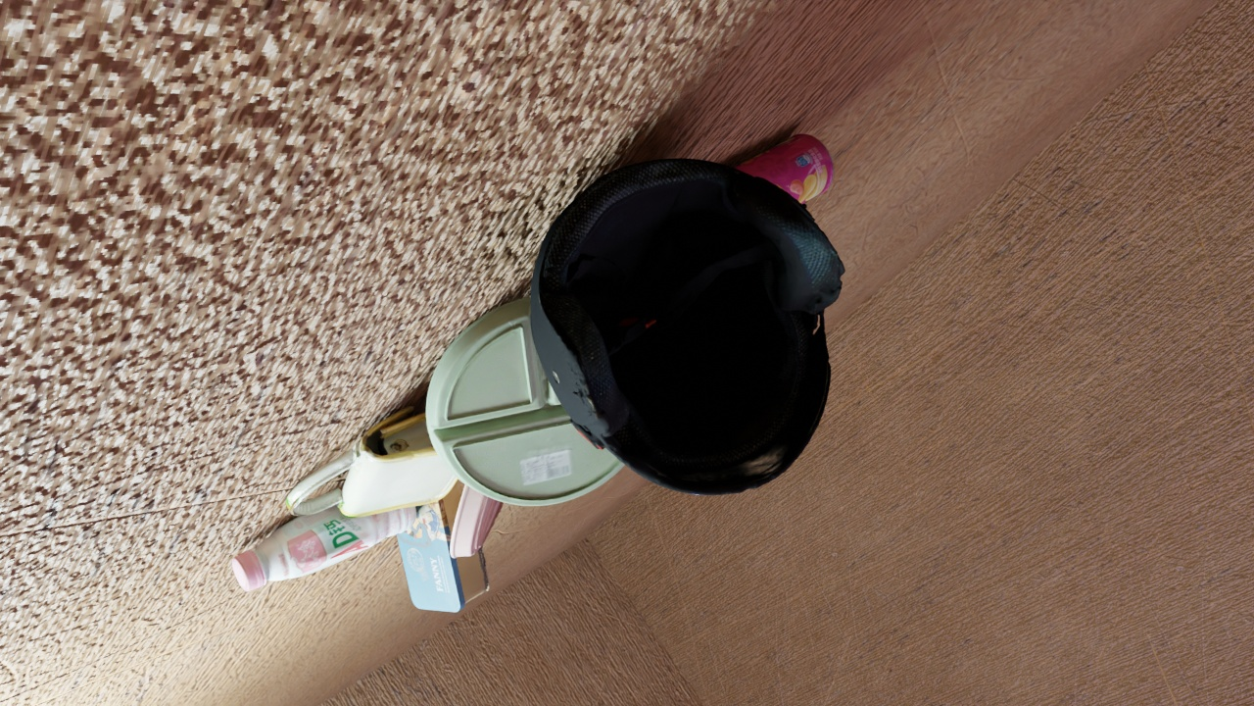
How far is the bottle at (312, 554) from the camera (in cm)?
99.9
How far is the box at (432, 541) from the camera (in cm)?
109.8
